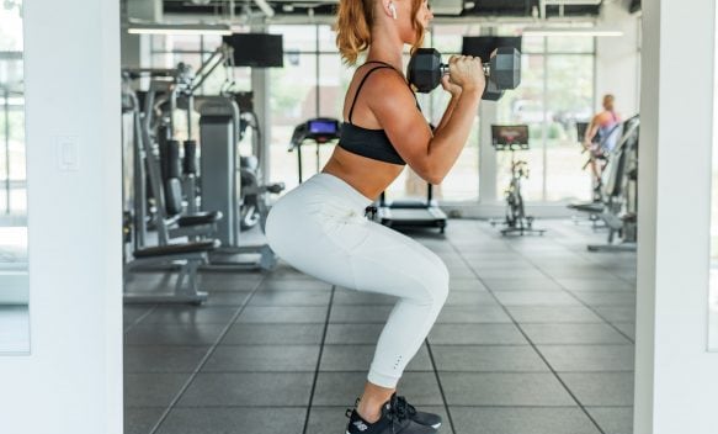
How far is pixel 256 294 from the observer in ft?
21.9

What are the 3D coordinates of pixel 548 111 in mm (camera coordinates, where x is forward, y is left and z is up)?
(14846, -3191, 1771)

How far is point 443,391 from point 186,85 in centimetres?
486

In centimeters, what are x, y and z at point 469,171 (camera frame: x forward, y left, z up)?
(1510, -189, 77)

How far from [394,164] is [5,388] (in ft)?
4.61

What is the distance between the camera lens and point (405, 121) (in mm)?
2229

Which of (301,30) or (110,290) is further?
(301,30)

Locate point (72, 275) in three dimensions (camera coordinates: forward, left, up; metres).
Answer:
(2.76, 0.87, -0.18)

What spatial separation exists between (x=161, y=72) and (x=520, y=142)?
529 cm

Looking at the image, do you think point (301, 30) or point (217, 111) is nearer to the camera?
point (217, 111)

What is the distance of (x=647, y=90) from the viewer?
281 centimetres

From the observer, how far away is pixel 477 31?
14880 millimetres

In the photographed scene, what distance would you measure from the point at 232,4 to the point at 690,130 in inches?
429

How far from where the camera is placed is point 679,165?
2714mm

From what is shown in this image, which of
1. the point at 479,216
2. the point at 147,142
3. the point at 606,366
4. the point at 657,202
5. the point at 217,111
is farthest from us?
the point at 479,216

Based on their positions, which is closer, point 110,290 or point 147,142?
point 110,290

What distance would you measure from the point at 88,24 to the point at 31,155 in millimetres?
437

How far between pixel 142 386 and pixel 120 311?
1.31 metres

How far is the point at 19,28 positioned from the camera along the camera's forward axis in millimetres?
2778

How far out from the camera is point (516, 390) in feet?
13.1

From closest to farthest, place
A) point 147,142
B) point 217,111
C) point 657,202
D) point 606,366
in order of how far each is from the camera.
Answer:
point 657,202, point 606,366, point 147,142, point 217,111

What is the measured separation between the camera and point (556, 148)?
1496cm

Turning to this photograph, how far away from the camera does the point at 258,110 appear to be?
590 inches
